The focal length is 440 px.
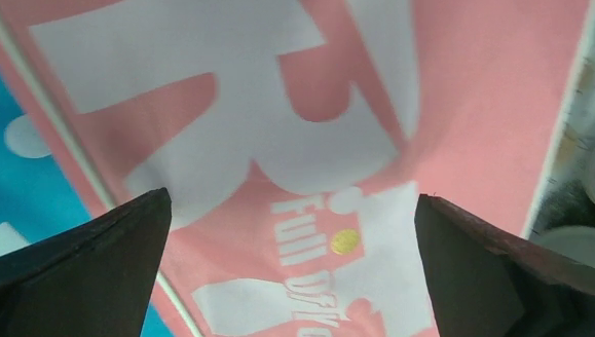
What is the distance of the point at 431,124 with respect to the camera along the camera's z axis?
150 millimetres

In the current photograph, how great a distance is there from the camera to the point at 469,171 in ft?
0.551

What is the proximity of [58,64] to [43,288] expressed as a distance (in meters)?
0.067

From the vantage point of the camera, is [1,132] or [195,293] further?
[195,293]

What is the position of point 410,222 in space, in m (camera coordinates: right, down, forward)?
(0.044, 0.021, 0.174)

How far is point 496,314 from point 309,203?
7.7cm

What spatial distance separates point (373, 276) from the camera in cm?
18.1

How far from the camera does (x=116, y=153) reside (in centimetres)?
13.9

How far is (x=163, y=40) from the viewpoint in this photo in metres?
0.118

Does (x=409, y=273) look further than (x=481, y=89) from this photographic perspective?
Yes

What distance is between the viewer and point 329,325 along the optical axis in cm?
19.0

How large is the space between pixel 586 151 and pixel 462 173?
0.113 metres

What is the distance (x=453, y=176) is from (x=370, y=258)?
45mm

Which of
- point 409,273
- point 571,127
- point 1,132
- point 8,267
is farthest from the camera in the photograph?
point 571,127

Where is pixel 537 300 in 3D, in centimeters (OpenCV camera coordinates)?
(4.1, 2.3, 7.6)

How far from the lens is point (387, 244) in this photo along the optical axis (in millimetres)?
176

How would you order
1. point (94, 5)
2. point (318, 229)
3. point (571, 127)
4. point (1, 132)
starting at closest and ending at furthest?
point (94, 5) → point (1, 132) → point (318, 229) → point (571, 127)

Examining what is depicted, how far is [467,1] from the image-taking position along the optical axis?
12.9cm

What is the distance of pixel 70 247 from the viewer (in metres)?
0.095

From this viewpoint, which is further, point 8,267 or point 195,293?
point 195,293

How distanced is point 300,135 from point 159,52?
1.94 inches

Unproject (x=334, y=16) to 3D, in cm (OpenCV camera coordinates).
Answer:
(1.0, -4.3, 12.2)
